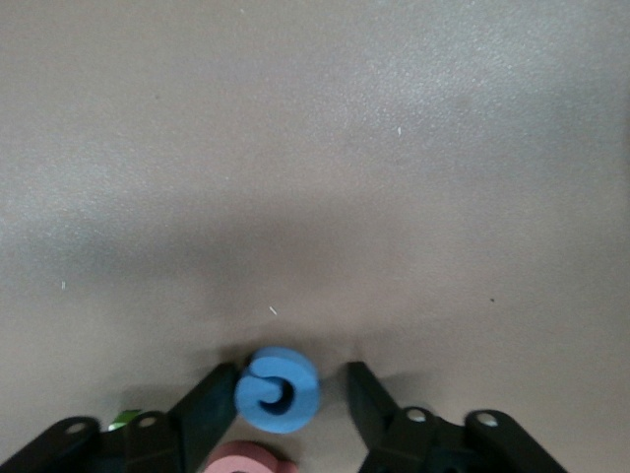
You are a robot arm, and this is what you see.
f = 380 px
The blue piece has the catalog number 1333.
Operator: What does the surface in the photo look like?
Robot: It is a plain, smooth grayish-beige surface with a soft sheen and a few tiny specks.
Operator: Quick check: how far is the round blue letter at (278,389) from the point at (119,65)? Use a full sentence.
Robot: The direct distance between the round blue letter at (278,389) and the point at (119,65) works out to 12.8 cm.
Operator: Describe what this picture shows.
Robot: A black two-fingered gripper reaches in from the bottom of a plain grayish-beige surface, with a rounded blue piece between its fingertips and a pink piece and a bit of something green partly visible nearby.
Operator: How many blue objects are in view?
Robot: Just one.
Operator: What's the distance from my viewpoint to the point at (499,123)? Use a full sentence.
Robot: Measured from the camera, the point at (499,123) is 13.1 cm away.
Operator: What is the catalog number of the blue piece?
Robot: The blue piece's catalog number is 1333.
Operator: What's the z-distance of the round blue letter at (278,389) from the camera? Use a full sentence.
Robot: The camera depth at the round blue letter at (278,389) is 14.3 cm.
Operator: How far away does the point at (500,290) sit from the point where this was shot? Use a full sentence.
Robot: From the viewpoint of this photo, the point at (500,290) is 14.2 cm away.
